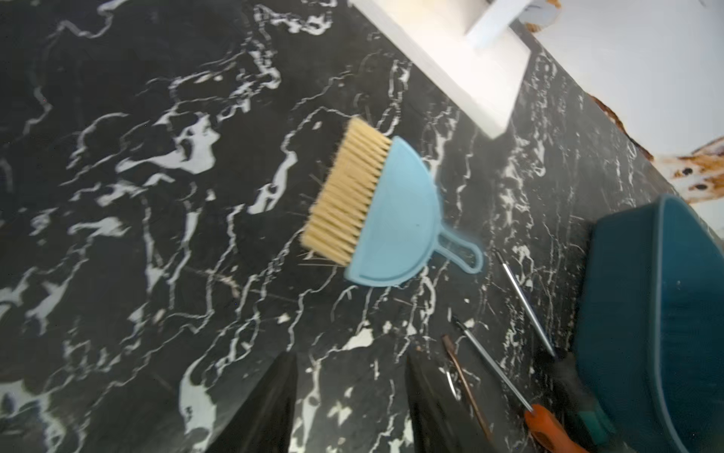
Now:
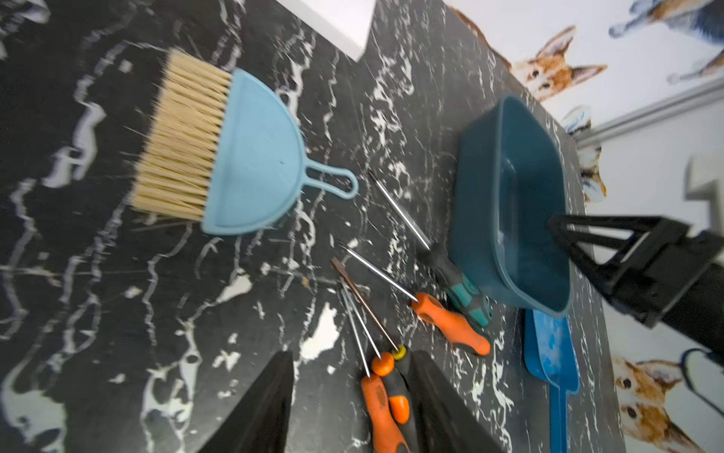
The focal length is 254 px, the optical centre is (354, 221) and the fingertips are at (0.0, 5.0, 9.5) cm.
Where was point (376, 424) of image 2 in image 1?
out of view
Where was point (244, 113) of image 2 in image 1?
[395, 175]
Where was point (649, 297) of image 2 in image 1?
out of view
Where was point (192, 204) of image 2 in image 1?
[343, 250]
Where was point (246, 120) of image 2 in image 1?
[395, 181]
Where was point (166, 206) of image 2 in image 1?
[324, 248]
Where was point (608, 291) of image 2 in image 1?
out of view
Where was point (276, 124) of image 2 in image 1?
[419, 189]
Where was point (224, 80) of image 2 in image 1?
[385, 145]
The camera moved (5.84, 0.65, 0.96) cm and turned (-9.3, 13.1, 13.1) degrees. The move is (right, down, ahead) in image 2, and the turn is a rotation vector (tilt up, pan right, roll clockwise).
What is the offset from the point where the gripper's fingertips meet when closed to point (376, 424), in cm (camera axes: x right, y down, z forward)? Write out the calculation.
Match in image 1: out of view, so can't triangulate
Depth ≈ 19.9 cm
Right of the camera ≈ 1.8 cm
Down from the camera ≈ 14.9 cm
From the fingertips = (right, down, depth) − fingertips = (1.8, 14.9, 19.9) − (0.0, 5.0, 9.5) = (1.8, 9.9, 10.4) cm
Between the fingers? no
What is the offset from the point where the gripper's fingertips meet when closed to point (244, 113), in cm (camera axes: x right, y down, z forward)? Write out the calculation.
Match in image 1: (395, 175)
Lens distortion: small
Without the rotation = (395, 175) rotated by (9.3, -13.1, -13.1) degrees = (321, 130)
Disparity in x = 321 − 244 = 77 px
Pixels from centre = 321 − 354 = -33 px
Depth = (focal length × move right − pixels from centre × move ahead) ÷ disparity = (254 × 5.84 − (-33) × 0.96) ÷ 77 = (1483.36 − (-31.68)) ÷ 77 = 1515.04 ÷ 77 = 19.7 cm
Right of the camera ≈ -8.4 cm
Down from the camera ≈ -7.9 cm
From the fingertips = (right, down, depth) − fingertips = (-8.4, -7.9, 19.7) − (0.0, 5.0, 9.5) = (-8.4, -12.9, 10.2) cm
Between the fingers? no
